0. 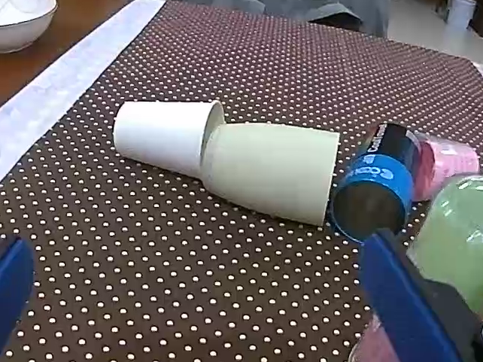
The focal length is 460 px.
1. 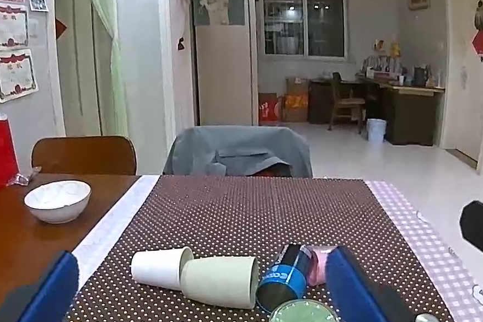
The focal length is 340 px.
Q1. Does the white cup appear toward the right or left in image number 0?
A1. Left

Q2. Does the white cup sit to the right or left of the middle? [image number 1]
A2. Left

